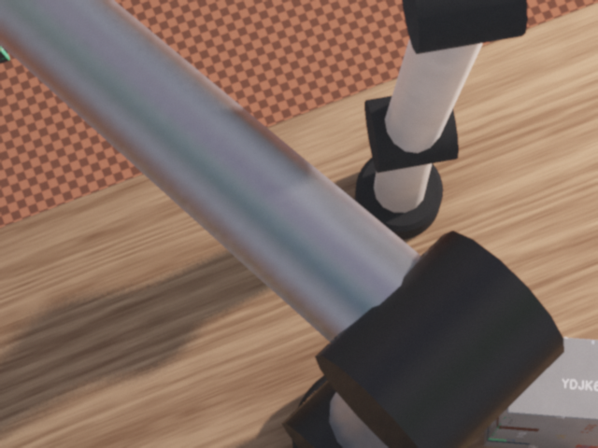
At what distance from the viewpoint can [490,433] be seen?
4.522 ft

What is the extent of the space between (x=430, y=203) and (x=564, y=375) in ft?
0.777

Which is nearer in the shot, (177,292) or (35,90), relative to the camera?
(177,292)

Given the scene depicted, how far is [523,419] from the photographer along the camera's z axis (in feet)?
4.210

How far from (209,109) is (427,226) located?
0.464 meters

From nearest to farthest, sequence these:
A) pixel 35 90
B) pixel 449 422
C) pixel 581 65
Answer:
pixel 449 422 < pixel 581 65 < pixel 35 90

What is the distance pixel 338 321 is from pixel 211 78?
1598 millimetres

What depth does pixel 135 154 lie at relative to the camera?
3.446ft

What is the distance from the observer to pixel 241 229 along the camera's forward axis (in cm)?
99.5

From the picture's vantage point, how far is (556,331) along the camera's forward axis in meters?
0.931

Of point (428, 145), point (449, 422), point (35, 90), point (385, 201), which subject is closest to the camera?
point (449, 422)

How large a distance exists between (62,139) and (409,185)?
1214 millimetres

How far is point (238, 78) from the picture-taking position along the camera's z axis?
2522mm

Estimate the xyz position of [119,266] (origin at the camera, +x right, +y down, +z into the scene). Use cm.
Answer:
(-15.5, 3.7, 146.7)

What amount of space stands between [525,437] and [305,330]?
0.213 m

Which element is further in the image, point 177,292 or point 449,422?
point 177,292

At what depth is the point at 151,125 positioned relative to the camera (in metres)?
1.037

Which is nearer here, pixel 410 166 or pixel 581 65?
pixel 410 166

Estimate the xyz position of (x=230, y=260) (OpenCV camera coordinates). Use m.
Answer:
(-0.059, 0.032, 1.468)

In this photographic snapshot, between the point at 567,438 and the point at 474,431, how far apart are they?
1.446ft

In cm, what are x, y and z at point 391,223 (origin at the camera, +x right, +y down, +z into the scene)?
(7.8, 0.0, 144.1)

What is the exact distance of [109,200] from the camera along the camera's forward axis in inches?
58.38

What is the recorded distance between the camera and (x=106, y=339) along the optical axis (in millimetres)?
1449
